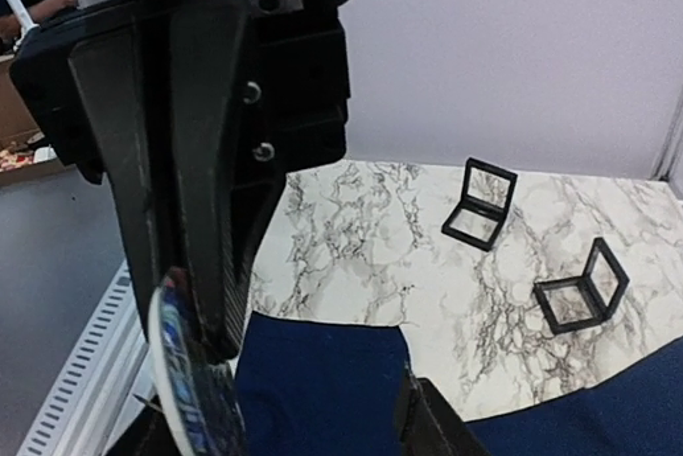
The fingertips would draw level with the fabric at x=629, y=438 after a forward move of 9 centimetres.
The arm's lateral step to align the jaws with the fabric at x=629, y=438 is 33 centimetres to the right.
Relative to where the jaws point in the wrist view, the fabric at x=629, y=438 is 26 centimetres down.
